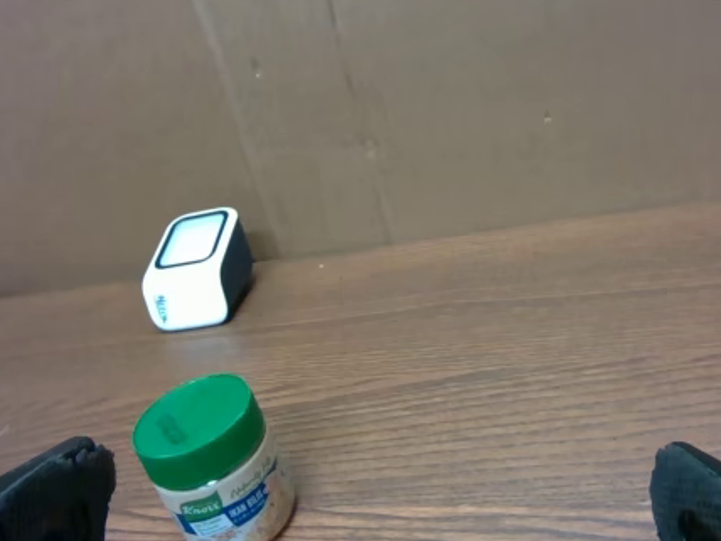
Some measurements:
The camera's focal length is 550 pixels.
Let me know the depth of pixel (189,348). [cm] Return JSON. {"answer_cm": 55.2}
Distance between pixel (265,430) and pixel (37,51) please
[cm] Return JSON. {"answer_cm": 59.4}
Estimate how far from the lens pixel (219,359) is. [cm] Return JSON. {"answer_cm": 51.5}
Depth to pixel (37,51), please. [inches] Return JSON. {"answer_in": 26.0}
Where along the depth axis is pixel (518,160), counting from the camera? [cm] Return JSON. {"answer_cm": 57.8}
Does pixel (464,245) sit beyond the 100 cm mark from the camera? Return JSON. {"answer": false}
